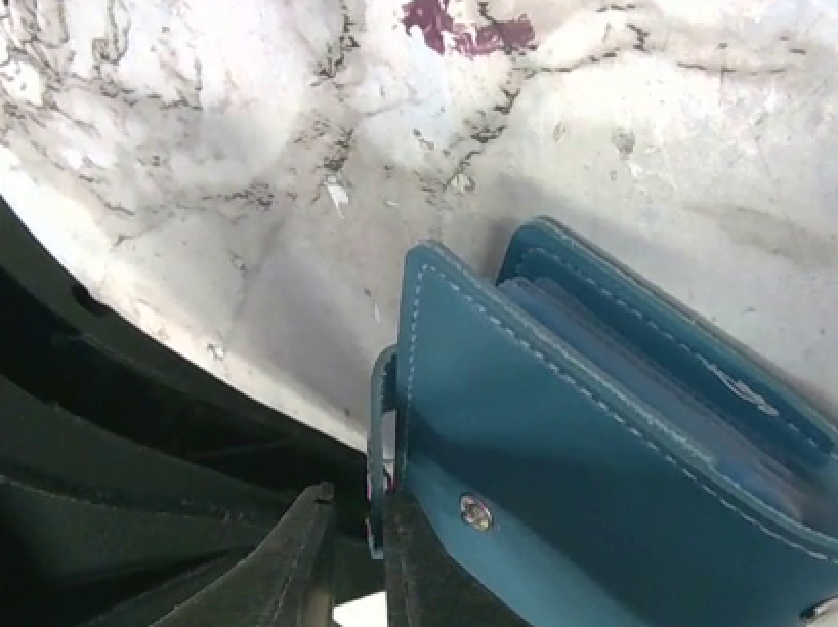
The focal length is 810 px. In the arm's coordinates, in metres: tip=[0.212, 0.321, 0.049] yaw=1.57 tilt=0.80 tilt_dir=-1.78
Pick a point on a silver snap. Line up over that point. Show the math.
Silver snap: at (476, 513)
Spot straight below the gripper: (421, 462)
Gap right in the picture ≈ 0.015 m
Gap up in the picture ≈ -0.003 m
Picture right, in the arm's axes = (cos(yaw), sin(yaw)) = (cos(1.57), sin(1.57)) = (0.001, 1.000)
Picture up, in the arm's axes = (-sin(yaw), cos(yaw)) = (-1.000, 0.001)
Move = gap right × picture right + gap up × picture up = 0.015 × (0.001, 1.000) + (-0.003) × (-1.000, 0.001) = (0.003, 0.015) m
Target = tip + move = (0.212, 0.321) + (0.003, 0.015) = (0.215, 0.336) m
Length of the move = √(0.003² + 0.015²) = 0.015 m
Lined up before moving (within 0.02 m)? 0.015 < 0.02, so yes
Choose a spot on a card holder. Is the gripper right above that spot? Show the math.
Card holder: at (603, 457)
Spot straight below the gripper: (421, 462)
Gap right in the picture ≈ 0.038 m
Gap up in the picture ≈ 0.028 m
Picture right, in the arm's axes = (cos(yaw), sin(yaw)) = (cos(1.57), sin(1.57)) = (0.001, 1.000)
Picture up, in the arm's axes = (-sin(yaw), cos(yaw)) = (-1.000, 0.001)
Move = gap right × picture right + gap up × picture up = 0.038 × (0.001, 1.000) + 0.028 × (-1.000, 0.001) = (-0.028, 0.038) m
Target = tip + move = (0.212, 0.321) + (-0.028, 0.038) = (0.184, 0.359) m
Length of the move = √((-0.028)² + 0.038²) = 0.047 m
Lined up (within 0.02 m)? 0.047 ≥ 0.02, so no
